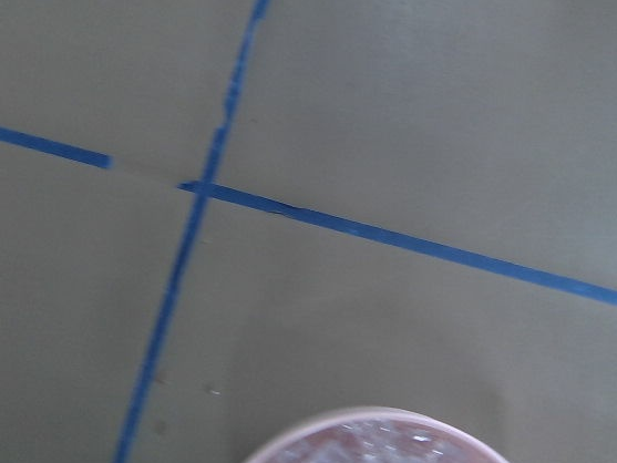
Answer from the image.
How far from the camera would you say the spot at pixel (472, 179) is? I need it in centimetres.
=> 37.6
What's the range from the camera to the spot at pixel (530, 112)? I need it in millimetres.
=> 378
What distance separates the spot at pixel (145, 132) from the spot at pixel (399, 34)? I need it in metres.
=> 0.202
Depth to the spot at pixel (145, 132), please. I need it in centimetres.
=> 37.8
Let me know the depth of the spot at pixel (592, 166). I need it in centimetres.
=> 37.6
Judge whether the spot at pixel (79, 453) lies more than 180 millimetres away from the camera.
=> yes
